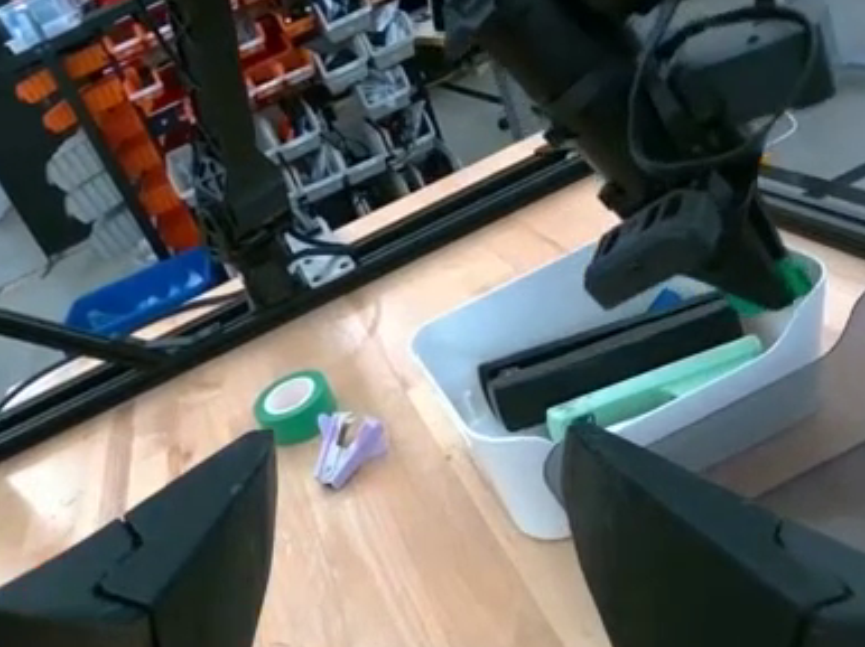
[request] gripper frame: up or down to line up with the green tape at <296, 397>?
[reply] down
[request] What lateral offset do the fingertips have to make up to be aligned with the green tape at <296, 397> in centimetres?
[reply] left by 5.1 centimeters
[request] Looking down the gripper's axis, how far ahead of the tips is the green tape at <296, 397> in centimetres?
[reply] 40.4 centimeters
